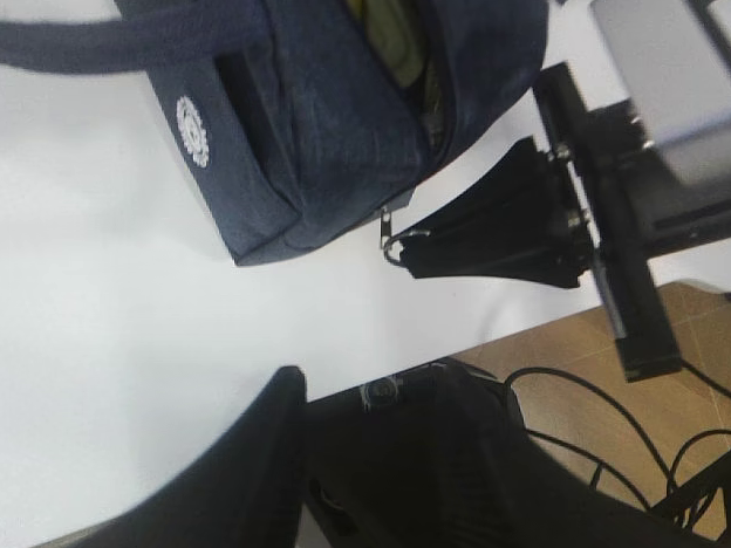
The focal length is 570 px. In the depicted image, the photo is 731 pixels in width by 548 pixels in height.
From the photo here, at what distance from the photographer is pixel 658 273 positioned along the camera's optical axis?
0.451 metres

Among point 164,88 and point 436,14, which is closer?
point 436,14

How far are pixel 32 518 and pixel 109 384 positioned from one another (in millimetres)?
75

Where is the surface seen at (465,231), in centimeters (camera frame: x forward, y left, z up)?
(23.6, -4.1, 1.8)

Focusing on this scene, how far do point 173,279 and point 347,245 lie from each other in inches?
4.33

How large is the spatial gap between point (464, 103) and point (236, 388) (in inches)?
8.62

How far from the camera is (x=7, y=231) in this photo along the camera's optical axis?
0.316 metres

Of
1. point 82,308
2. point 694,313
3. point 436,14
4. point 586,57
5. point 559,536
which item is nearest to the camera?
point 559,536

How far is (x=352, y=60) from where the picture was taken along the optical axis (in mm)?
201

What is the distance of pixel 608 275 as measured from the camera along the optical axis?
20.3 cm

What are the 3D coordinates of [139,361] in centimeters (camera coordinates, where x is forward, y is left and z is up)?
(33.1, 12.8, -5.0)

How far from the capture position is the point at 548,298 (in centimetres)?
42.1

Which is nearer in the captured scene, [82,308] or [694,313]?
[82,308]

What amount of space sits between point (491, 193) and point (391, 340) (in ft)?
0.565

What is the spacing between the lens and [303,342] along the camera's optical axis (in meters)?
0.361

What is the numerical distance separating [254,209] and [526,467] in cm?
21.5

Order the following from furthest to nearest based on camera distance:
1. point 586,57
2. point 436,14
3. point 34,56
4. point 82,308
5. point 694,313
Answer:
point 694,313 > point 586,57 > point 82,308 > point 436,14 > point 34,56

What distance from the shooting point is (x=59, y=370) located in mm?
317

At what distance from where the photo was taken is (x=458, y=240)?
0.238 m

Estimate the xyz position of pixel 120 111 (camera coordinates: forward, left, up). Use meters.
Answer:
(0.342, 0.146, 0.097)

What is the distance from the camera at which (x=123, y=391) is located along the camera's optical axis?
1.070ft

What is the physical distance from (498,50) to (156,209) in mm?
218

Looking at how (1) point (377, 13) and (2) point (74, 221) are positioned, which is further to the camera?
(2) point (74, 221)
